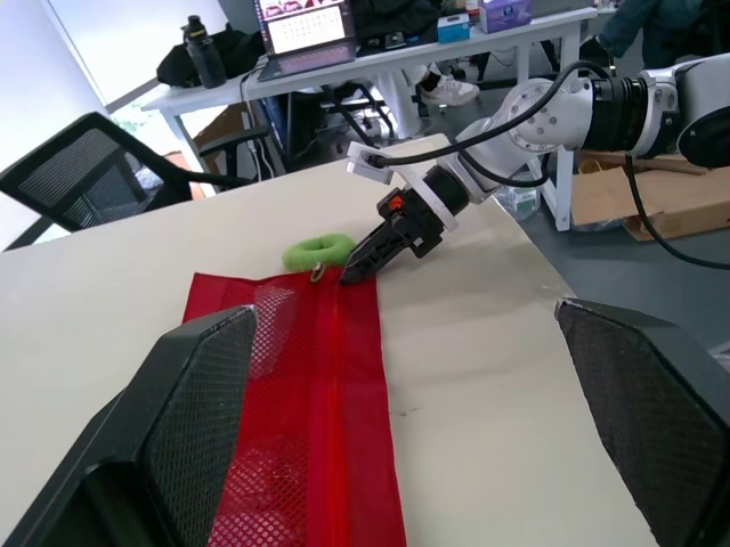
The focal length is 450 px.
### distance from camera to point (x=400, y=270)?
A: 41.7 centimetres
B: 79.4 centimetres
A

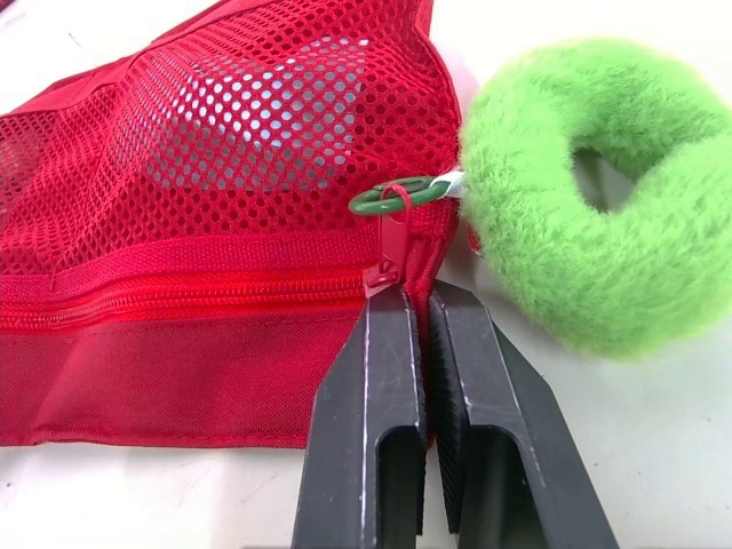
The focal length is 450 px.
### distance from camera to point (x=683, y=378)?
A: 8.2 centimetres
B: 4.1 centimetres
A

